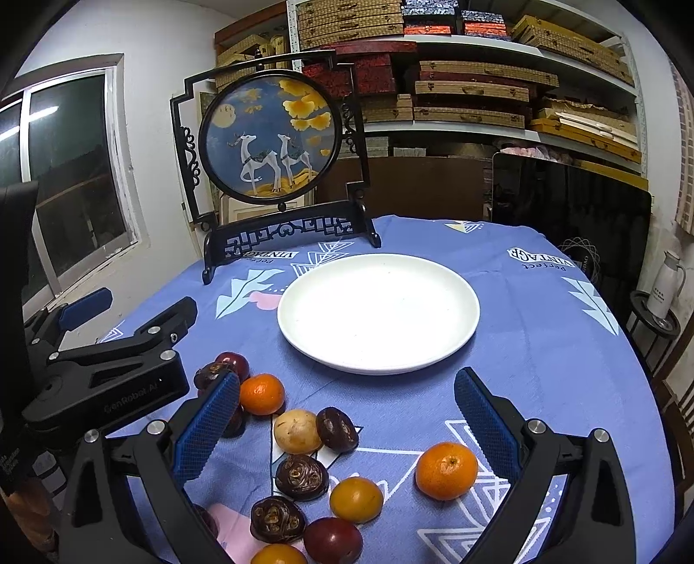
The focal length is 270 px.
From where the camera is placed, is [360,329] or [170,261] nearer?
[360,329]

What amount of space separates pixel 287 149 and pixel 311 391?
1.549 ft

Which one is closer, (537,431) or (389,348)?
(537,431)

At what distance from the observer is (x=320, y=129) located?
0.481 m

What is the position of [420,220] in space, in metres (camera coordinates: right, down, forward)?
(0.192, -0.203, 0.685)

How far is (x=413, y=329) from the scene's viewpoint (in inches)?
12.57

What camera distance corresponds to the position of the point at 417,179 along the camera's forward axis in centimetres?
112.4

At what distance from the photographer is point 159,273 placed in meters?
1.191

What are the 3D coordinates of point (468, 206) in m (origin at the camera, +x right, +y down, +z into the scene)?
(0.552, -0.408, 1.098)

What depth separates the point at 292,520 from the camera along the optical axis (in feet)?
0.439

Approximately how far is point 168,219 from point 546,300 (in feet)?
5.316

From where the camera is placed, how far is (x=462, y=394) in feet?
0.335

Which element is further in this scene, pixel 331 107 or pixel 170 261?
pixel 170 261

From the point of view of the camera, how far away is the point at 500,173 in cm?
91.5

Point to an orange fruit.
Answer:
[278,556]

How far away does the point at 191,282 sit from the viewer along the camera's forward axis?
1.686 ft

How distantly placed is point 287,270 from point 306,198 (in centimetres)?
89.1

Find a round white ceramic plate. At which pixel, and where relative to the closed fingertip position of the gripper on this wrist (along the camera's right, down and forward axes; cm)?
(378,313), offset (3.9, -1.3, 22.5)

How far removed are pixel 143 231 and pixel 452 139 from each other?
5.339 feet
